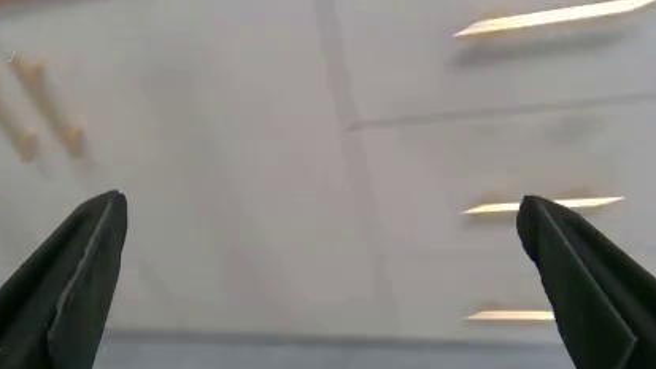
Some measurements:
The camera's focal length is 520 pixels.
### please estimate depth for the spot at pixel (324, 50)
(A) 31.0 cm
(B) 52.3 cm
(B)

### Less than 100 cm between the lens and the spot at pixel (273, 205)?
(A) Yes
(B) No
(A)

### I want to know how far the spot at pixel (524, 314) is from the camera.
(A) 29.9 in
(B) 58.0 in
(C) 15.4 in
(A)

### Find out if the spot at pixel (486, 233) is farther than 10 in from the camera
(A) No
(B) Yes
(B)

